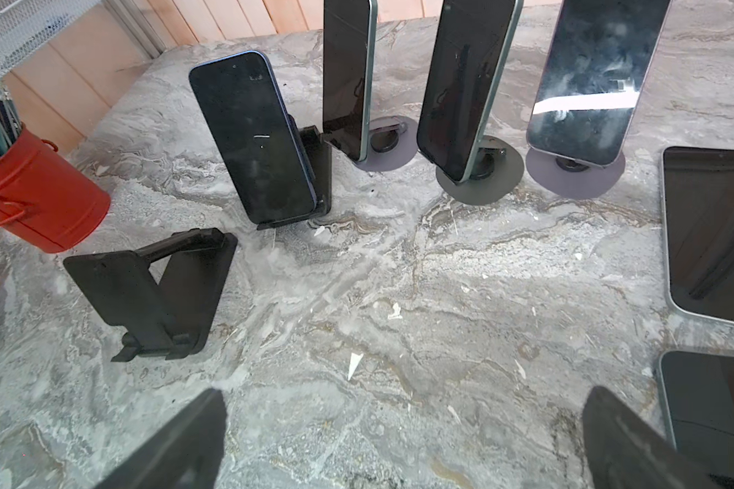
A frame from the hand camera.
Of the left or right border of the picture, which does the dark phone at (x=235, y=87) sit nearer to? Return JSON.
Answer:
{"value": "left"}
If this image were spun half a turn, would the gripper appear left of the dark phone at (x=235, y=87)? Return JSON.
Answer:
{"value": "yes"}
